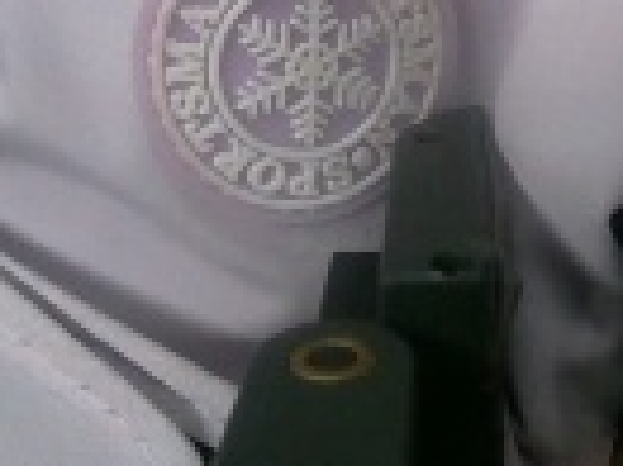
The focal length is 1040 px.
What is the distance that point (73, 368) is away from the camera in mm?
93

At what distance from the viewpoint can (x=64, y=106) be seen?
9.1 cm

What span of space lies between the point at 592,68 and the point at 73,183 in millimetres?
46

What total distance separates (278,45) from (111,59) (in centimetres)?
1.4

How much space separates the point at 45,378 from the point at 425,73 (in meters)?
0.042

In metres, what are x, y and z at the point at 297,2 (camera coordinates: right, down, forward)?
(-0.001, -0.019, 0.085)

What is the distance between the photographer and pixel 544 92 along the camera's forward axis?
86mm

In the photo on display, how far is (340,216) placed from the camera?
92mm

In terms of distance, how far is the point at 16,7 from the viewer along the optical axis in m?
0.090

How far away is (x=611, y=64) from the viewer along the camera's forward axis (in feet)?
0.270

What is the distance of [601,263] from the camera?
8.9 cm

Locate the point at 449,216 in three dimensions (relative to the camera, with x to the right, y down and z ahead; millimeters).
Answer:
(11, -1, 80)

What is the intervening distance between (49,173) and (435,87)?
3.5cm

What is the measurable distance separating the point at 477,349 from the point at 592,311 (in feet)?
0.066

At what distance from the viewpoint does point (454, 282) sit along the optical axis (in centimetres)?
7.3

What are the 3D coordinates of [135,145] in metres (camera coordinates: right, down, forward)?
(-0.015, -0.008, 0.091)

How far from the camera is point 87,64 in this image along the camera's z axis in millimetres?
89
